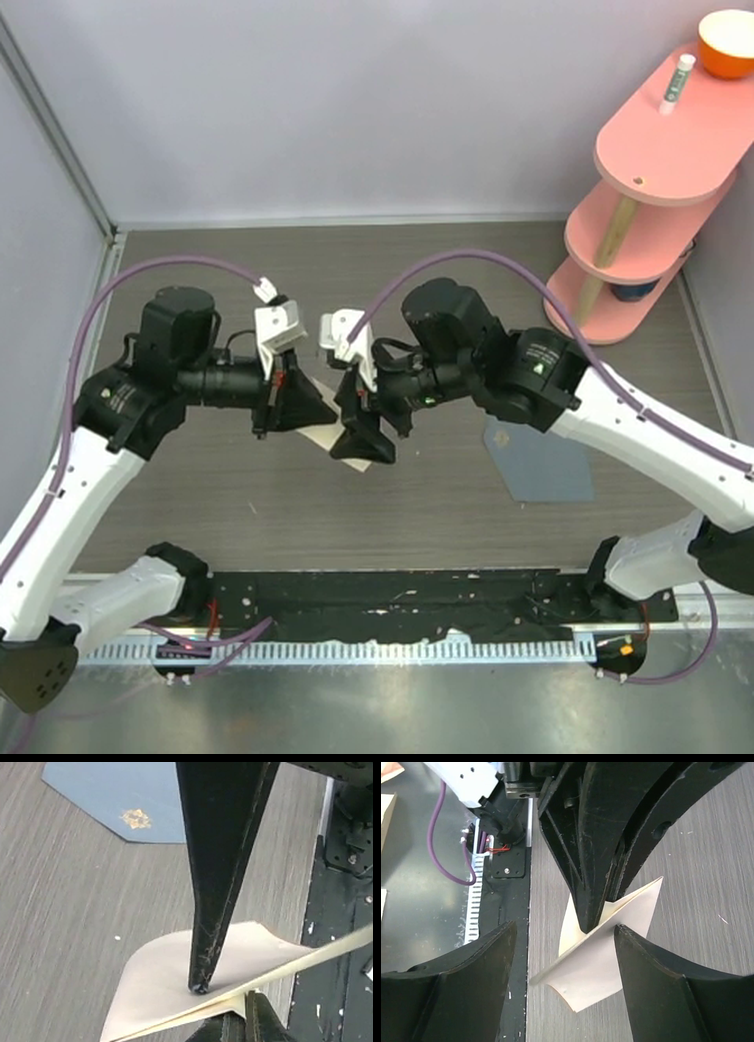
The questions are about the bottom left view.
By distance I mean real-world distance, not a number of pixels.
Q1. distance point <159, 834> and point <231, 1035>
A1. approx. 430 millimetres

Q2. Which is further off, point <367, 855> or point <231, 1035>?
A2. point <367, 855>

Q3. Please report the distance between the lens and point <159, 834>.
A3. approx. 512 millimetres

Q4. Say the depth of point <235, 1007>.
A4. approx. 118 millimetres

